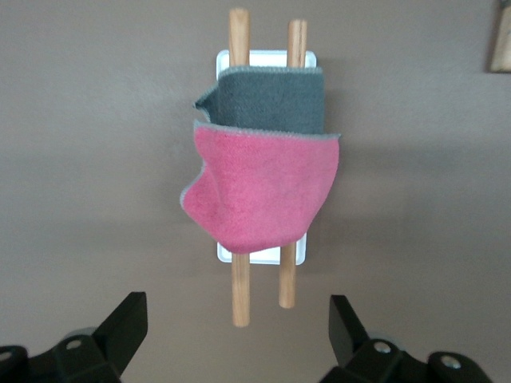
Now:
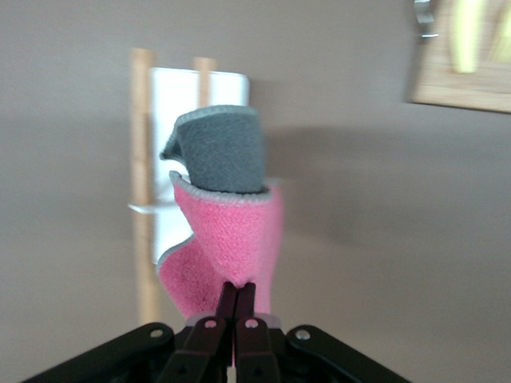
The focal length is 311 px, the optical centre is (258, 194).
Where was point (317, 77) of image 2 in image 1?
[389, 53]
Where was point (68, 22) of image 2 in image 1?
[132, 12]
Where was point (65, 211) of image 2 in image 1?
[126, 208]
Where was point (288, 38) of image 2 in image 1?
[358, 14]
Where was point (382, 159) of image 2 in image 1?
[460, 135]
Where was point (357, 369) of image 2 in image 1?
on the gripper
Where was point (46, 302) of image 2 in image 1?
[104, 306]
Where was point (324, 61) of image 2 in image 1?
[396, 35]
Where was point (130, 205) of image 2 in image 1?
hidden
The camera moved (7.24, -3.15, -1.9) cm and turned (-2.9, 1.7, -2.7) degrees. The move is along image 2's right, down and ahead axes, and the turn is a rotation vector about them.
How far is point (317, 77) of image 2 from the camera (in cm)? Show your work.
Same point in image 1: (389, 53)
Lens distortion: small
Without the rotation = (389, 53) rotated by (2.9, -1.7, 2.7) degrees = (388, 42)
Parallax in x = 388 - 317 = 71 px
Pixels from centre = 388 - 258 = 130 px
Depth = (focal length × move right - pixels from centre × move ahead) / parallax = (311 × 7.24 - 130 × (-1.9)) / 71 = (2251.64 - (-247)) / 71 = 2498.64 / 71 = 35.2 cm
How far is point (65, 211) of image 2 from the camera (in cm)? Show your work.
Same point in image 1: (126, 208)
Lens distortion: small
Without the rotation = (126, 208) rotated by (2.9, -1.7, 2.7) degrees = (115, 186)
Parallax in x = 115 - 65 = 50 px
Pixels from centre = 115 - 258 = -143 px
Depth = (focal length × move right - pixels from centre × move ahead) / parallax = (311 × 7.24 - (-143) × (-1.9)) / 50 = (2251.64 - 271.7) / 50 = 1979.94 / 50 = 39.6 cm
